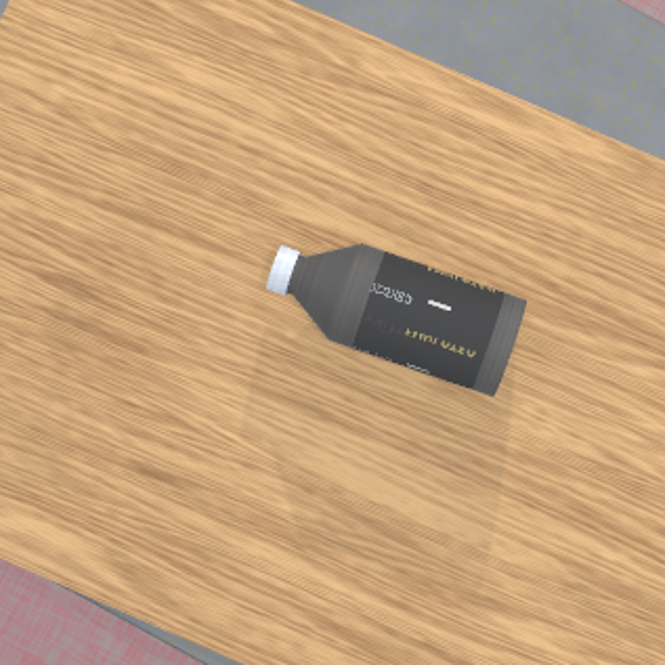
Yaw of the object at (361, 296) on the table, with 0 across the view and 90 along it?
19 degrees

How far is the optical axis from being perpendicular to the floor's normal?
88 degrees

